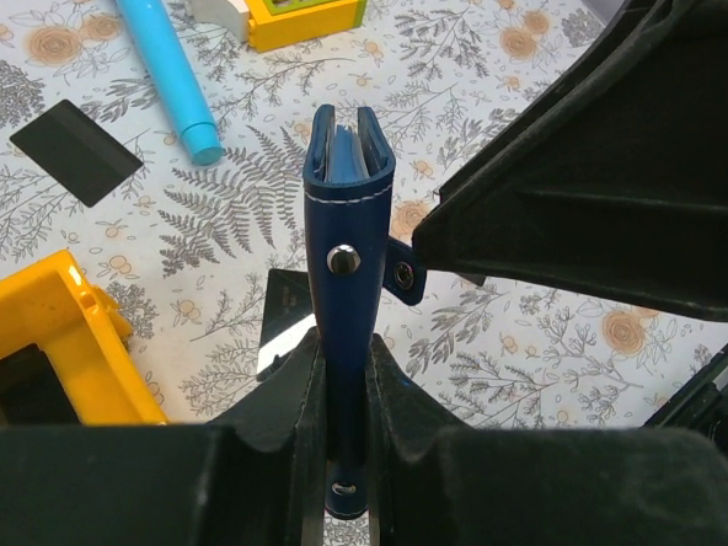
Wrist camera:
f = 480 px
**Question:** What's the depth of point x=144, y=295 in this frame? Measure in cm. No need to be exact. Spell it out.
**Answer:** thirty-four centimetres

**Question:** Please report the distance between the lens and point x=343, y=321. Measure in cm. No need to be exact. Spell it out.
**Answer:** eleven centimetres

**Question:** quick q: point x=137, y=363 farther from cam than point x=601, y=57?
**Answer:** yes

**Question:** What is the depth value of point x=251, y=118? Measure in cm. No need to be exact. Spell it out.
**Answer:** forty centimetres

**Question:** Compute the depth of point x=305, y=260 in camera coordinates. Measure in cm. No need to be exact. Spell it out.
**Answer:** thirty-seven centimetres

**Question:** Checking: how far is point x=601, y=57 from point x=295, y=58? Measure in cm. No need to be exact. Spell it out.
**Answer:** thirty-four centimetres

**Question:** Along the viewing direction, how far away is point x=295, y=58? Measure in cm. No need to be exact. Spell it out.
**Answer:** forty-three centimetres

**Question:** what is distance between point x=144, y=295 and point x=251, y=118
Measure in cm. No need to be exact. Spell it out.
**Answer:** seventeen centimetres

